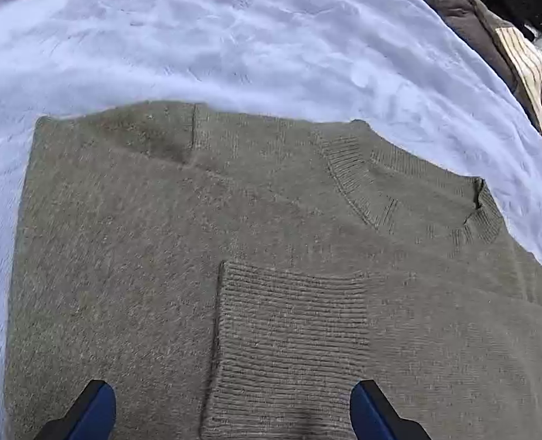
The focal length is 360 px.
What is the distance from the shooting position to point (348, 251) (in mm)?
184

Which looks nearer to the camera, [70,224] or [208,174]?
[70,224]

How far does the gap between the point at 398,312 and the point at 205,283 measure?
101mm

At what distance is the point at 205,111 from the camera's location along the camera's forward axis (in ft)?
0.63

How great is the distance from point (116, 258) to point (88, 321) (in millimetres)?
29

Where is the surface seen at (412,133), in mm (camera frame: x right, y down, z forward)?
(111, -71, 267)

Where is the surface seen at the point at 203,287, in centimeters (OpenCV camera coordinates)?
(-2.8, 2.7, 14.4)

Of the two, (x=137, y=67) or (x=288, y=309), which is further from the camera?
(x=137, y=67)

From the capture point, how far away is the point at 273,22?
0.27 m

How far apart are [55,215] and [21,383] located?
2.82 inches

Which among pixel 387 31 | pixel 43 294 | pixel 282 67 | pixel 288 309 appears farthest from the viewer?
pixel 387 31

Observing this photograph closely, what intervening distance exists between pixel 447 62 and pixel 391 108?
0.19m

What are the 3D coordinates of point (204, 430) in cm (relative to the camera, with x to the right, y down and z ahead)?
(-2.3, 7.6, 11.4)

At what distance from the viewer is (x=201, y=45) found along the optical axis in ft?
0.74

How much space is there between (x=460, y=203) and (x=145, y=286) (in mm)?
228

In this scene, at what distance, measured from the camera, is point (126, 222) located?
0.478 feet

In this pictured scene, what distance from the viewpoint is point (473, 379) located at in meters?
0.18

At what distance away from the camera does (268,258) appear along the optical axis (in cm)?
16.3

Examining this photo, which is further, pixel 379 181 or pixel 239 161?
pixel 379 181

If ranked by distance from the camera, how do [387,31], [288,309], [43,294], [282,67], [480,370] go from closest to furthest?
[43,294] → [288,309] → [480,370] → [282,67] → [387,31]

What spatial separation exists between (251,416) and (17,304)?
0.335 feet

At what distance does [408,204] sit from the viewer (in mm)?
223

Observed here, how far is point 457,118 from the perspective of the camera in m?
0.31
